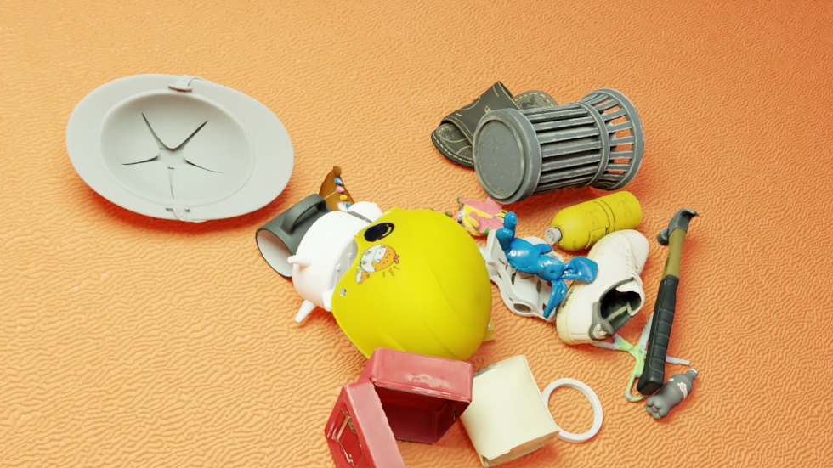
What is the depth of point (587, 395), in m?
1.086
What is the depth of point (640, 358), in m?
1.171
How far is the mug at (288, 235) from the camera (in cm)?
103.2
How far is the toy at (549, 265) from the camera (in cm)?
109.9
